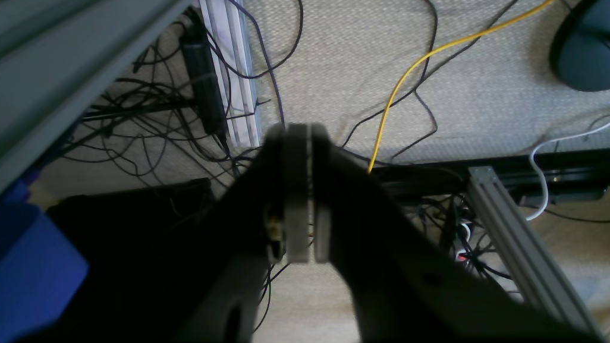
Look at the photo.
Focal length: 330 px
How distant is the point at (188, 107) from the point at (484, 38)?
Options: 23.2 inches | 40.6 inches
23.2 inches
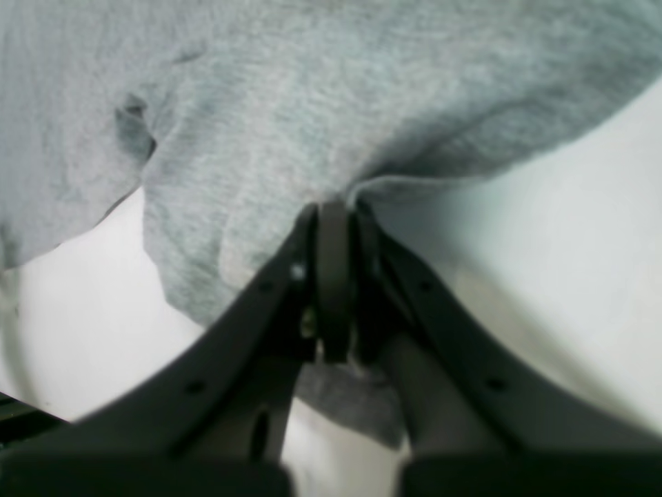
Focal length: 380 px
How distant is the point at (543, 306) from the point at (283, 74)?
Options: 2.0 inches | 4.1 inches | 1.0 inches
4.1 inches
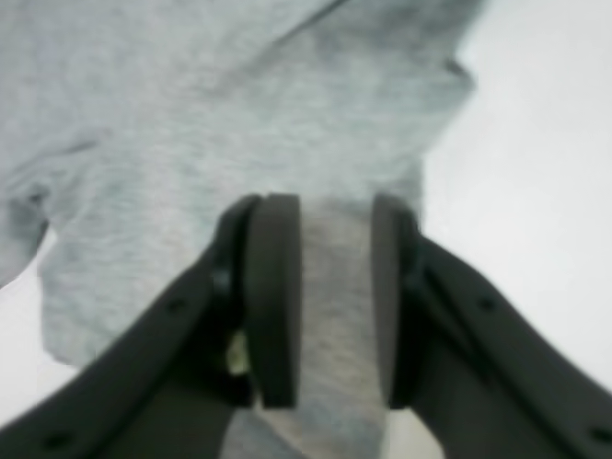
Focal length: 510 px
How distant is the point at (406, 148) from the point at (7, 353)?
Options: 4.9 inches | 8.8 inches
8.8 inches
